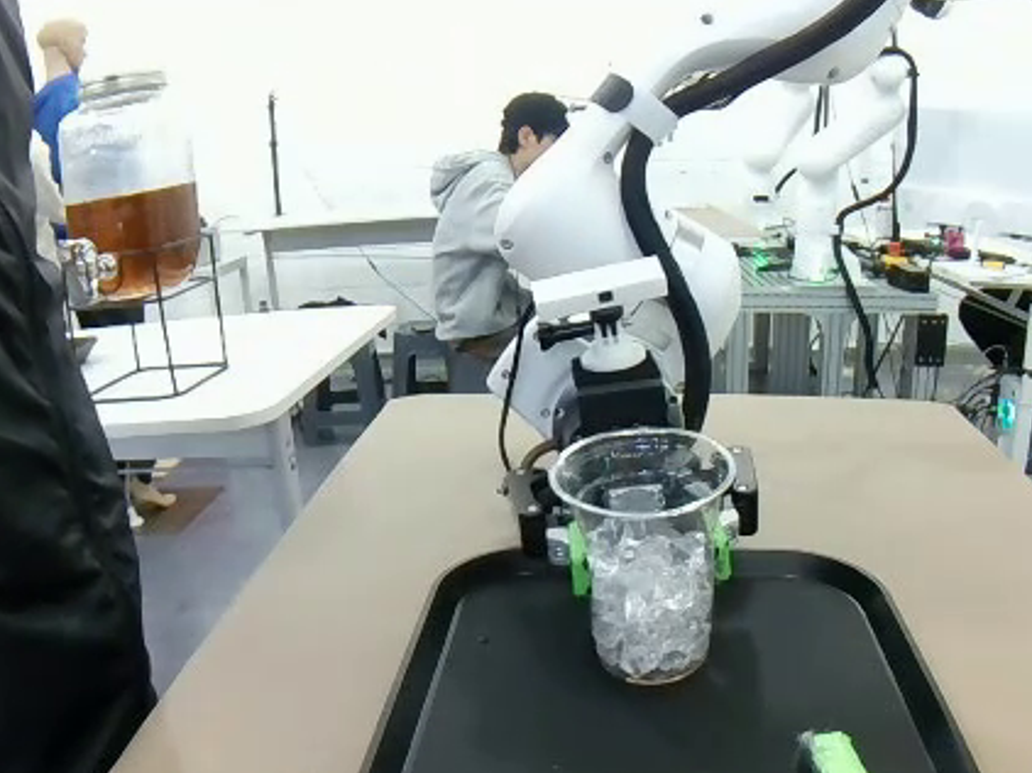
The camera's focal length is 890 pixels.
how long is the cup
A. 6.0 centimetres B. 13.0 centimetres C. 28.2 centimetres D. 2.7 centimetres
B

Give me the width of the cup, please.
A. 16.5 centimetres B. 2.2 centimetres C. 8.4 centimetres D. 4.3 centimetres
C

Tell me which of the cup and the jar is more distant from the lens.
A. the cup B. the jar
B

